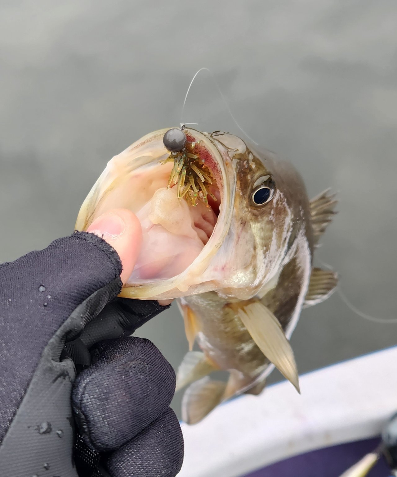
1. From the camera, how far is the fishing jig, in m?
approximately 0.214 m
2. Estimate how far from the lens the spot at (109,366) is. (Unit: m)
approximately 0.202 m
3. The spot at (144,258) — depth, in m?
approximately 0.219 m
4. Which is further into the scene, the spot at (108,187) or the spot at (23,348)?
the spot at (108,187)
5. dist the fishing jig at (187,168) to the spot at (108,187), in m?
approximately 0.037 m
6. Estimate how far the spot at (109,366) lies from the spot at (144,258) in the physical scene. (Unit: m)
approximately 0.049 m
